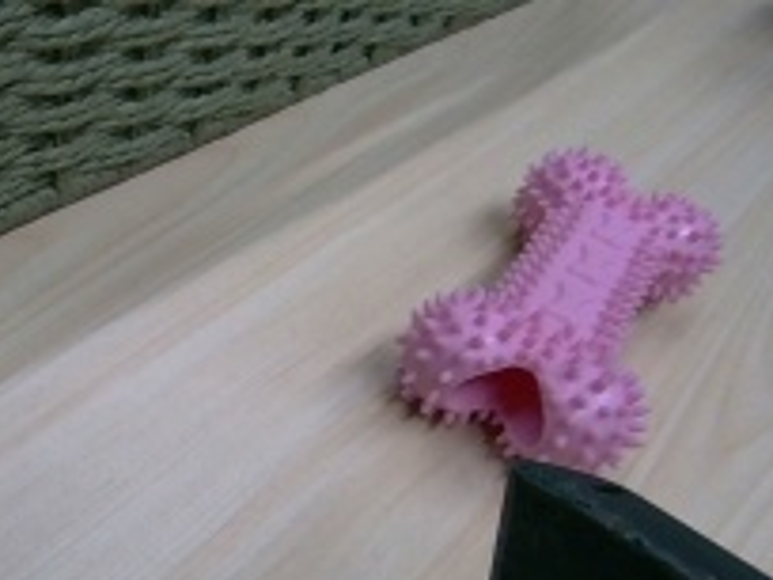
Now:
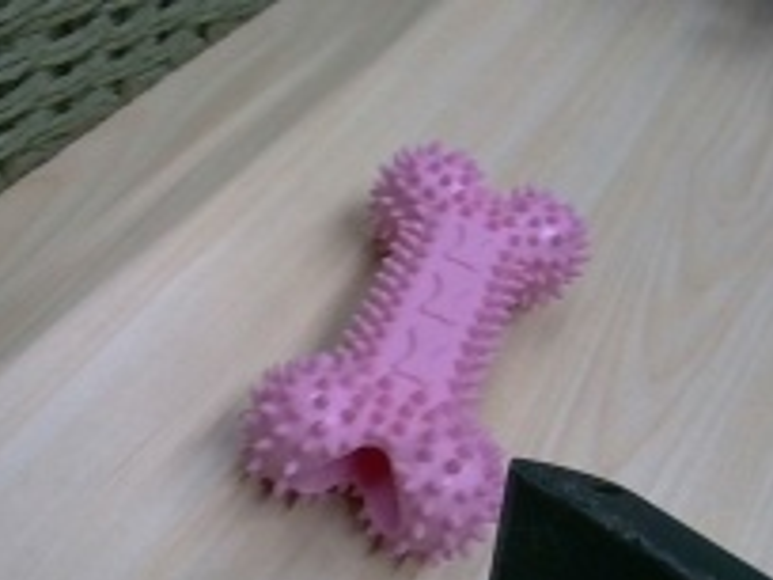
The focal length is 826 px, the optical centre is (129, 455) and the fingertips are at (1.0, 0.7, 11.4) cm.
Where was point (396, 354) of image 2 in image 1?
[545, 298]
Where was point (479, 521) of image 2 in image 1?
[617, 439]
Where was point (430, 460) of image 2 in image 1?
[576, 380]
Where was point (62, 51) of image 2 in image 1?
[262, 34]
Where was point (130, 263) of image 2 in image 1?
[296, 221]
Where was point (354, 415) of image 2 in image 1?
[508, 336]
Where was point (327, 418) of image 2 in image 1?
[484, 335]
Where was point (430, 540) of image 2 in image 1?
[570, 451]
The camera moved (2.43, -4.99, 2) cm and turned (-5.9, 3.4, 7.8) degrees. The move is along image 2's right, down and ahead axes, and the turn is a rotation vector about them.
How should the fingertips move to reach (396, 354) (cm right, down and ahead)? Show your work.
Same point in image 1: (545, 298)
Lens distortion: small
Corrected for the turn = (545, 298) rotated by (5.9, -3.4, -7.8) degrees = (465, 161)
Disparity in y = 161 - 354 = -193 px
Pixels from centre = 161 - 455 = -294 px
Depth = (focal length * move down - pixels from centre * move ahead) / disparity = (826 * (-4.99) - (-294) * 2) / (-193) = (-4121.74 - (-588)) / (-193) = -3533.74 / (-193) = 18.3 cm
Right of the camera = (x - centre x) * depth / focal length = (396 - 129) * 18.3 / 826 = 5.9 cm
Down from the camera = (y - centre y) * depth / focal length = (354 - 455) * 18.3 / 826 = -2.2 cm
Offset = (right, down, depth) - fingertips = (5.9, -2.2, 18.3) - (1.0, 0.7, 11.4) = (4.9, -2.9, 6.9) cm
Between the fingers? no
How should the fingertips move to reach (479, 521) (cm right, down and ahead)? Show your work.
Same point in image 1: (617, 439)
Lens distortion: small
Corrected for the turn = (617, 439) rotated by (5.9, -3.4, -7.8) degrees = (546, 294)
Disparity in y = 294 - 521 = -227 px
Pixels from centre = 294 - 455 = -161 px
Depth = (focal length * move down - pixels from centre * move ahead) / disparity = (826 * (-4.99) - (-161) * 2) / (-227) = (-4121.74 - (-322)) / (-227) = -3799.74 / (-227) = 16.7 cm
Right of the camera = (x - centre x) * depth / focal length = (479 - 129) * 16.7 / 826 = 7.1 cm
Down from the camera = (y - centre y) * depth / focal length = (521 - 455) * 16.7 / 826 = 1.3 cm
Offset = (right, down, depth) - fingertips = (7.1, 1.3, 16.7) - (1.0, 0.7, 11.4) = (6.1, 0.6, 5.3) cm
Between the fingers? no
